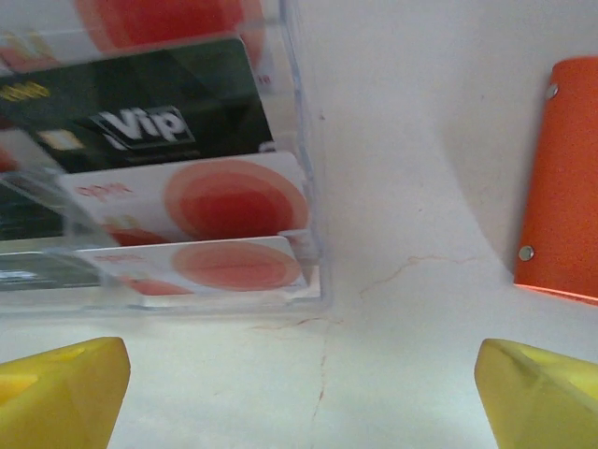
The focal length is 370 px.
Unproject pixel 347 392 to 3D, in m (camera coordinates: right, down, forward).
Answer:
(0.023, 0.077, 0.168)

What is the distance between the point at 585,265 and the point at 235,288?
148mm

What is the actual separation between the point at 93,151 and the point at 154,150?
2.1 cm

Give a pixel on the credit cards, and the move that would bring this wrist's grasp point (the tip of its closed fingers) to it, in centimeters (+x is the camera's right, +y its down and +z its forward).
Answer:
(215, 202), offset (-3.1, -4.1, 3.8)

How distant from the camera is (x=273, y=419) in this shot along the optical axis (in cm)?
17.2

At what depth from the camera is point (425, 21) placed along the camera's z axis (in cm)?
18.5

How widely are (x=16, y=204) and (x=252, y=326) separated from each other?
4.44 inches

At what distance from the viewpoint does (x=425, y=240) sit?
0.171 metres

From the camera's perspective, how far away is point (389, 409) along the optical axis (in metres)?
0.164

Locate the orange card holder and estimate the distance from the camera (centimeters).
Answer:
[561,179], 15.5 centimeters

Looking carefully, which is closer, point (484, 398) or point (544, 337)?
point (484, 398)

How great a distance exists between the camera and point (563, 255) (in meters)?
0.149

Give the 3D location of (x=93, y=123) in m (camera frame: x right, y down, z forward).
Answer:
(-0.063, -0.032, 0.114)

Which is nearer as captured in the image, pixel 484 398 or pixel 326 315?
pixel 484 398

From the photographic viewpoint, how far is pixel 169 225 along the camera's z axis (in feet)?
0.468

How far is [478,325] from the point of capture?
0.162 meters

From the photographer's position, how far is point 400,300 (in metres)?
0.169
